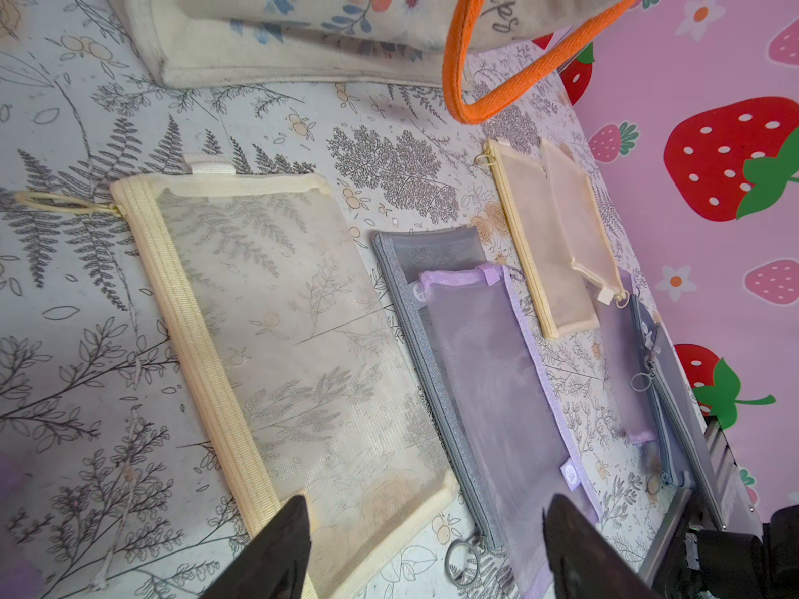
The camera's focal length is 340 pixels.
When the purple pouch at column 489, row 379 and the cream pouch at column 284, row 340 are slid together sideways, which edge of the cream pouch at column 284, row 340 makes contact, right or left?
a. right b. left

a. right

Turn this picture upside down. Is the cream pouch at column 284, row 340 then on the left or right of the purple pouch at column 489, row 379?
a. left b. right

b. right

